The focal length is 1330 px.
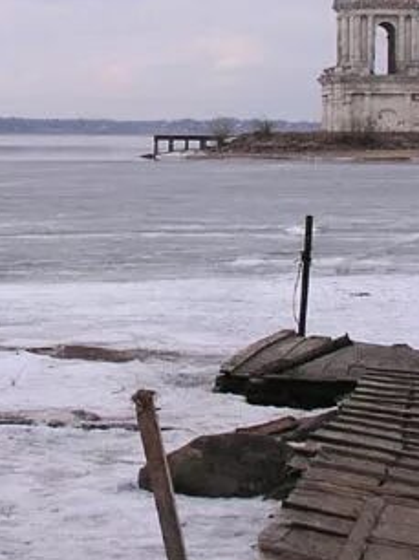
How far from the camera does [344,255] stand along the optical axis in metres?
27.5

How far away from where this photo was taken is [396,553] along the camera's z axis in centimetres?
749

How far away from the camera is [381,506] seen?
27.5 ft

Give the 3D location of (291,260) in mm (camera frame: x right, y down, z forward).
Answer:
(1595, -374, 25843)

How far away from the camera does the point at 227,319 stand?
1845 cm

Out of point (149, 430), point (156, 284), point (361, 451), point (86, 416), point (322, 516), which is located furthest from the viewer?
point (156, 284)

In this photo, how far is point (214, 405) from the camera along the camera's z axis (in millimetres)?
13165

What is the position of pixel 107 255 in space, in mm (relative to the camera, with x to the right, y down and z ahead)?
(-2045, -495, 26629)

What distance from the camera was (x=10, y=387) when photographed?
13.4 meters

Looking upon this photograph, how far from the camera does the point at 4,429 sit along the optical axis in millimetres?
11616

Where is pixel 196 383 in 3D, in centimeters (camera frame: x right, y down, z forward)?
(-14, 109, 1424)

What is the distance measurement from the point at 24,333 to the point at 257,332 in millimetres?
3019

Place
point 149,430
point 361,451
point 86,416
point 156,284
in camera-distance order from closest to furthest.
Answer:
point 149,430 < point 361,451 < point 86,416 < point 156,284

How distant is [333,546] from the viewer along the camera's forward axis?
759 centimetres

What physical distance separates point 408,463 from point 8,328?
29.1 ft

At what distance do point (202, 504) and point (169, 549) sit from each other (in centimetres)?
303

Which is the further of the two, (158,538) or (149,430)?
(158,538)

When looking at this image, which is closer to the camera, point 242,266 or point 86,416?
point 86,416

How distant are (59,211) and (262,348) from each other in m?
26.4

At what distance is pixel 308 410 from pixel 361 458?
397 centimetres

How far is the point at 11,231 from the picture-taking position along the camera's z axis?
32.3 metres

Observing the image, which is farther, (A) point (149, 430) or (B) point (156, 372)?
(B) point (156, 372)

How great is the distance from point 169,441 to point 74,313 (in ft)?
23.7
